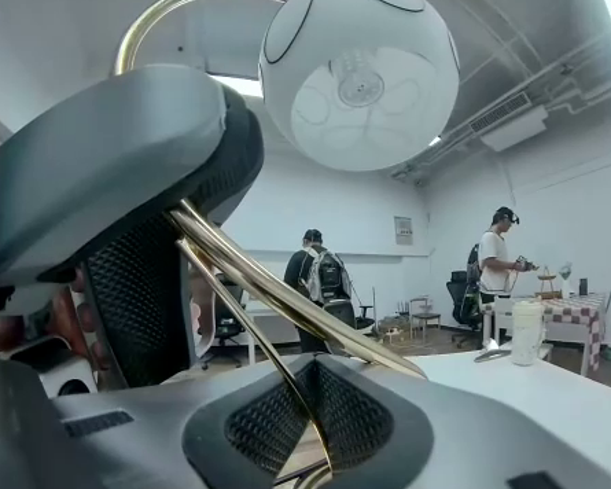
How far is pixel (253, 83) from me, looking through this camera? 1.60 meters
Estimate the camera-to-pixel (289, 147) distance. 3.08 meters
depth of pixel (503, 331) 1.13 meters
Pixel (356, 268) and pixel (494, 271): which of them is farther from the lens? pixel (356, 268)
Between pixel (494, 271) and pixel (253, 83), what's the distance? 2.84 meters
